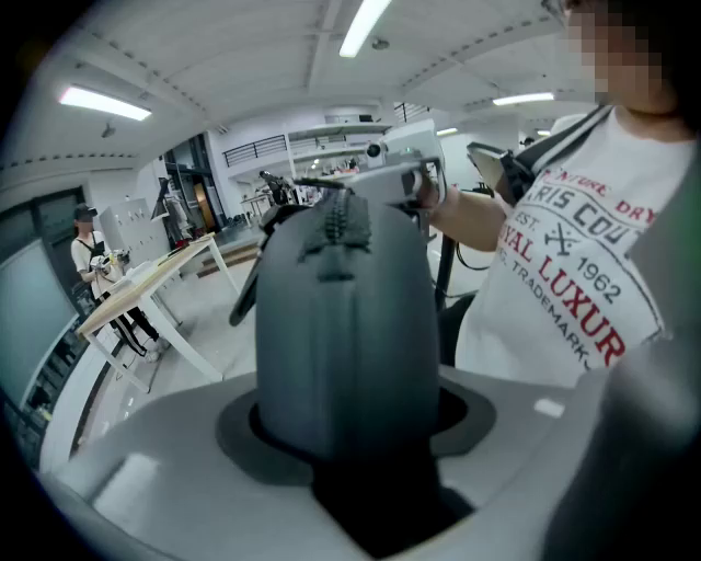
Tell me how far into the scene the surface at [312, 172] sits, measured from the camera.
Close to 486.0 centimeters.

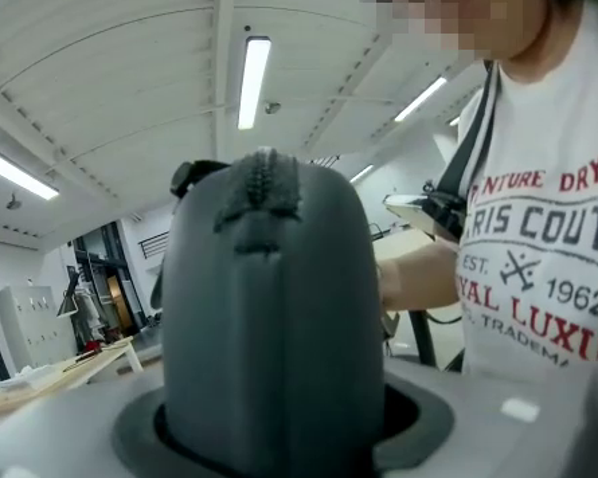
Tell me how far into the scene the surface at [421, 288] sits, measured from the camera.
Close to 29.2 centimeters.

